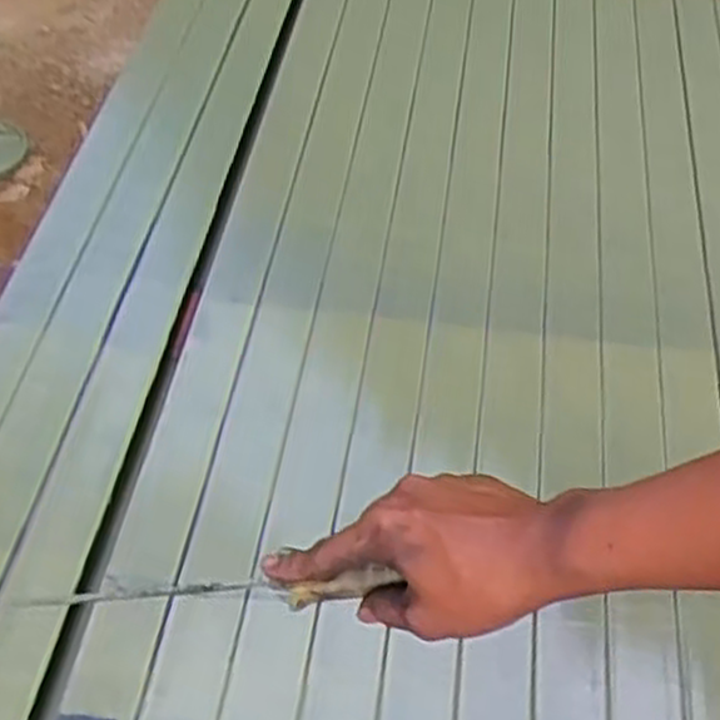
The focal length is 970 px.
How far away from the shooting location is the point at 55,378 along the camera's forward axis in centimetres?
95.0

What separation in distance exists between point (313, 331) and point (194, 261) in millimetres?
181

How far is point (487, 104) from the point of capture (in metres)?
1.18

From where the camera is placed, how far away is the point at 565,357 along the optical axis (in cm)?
94.8

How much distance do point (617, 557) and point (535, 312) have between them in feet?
1.86

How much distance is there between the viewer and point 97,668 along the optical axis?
30.37 inches

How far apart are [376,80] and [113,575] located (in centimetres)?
68.3

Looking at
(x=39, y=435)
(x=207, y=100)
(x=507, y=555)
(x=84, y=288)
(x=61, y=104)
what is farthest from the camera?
(x=61, y=104)

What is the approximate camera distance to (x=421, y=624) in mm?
502

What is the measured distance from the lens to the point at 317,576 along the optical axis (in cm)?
54.7

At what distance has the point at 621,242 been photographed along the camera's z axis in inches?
42.69

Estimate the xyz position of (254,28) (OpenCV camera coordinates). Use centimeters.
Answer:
(-14.2, -44.9, 130.9)

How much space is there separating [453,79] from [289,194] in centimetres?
25.6

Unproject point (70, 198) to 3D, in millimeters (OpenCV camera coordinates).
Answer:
(-332, -187, 1143)

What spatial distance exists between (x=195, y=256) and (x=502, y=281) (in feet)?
1.13

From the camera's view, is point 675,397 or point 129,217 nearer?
point 675,397

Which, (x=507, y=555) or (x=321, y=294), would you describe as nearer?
(x=507, y=555)

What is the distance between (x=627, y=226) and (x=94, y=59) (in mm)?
1062

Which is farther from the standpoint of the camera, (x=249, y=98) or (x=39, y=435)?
(x=249, y=98)

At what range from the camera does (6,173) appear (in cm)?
153.7

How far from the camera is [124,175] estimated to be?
1.16m

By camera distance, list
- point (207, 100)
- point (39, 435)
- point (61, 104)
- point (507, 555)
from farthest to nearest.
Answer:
point (61, 104) > point (207, 100) > point (39, 435) > point (507, 555)

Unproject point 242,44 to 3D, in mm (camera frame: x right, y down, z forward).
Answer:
(-157, -421, 1294)
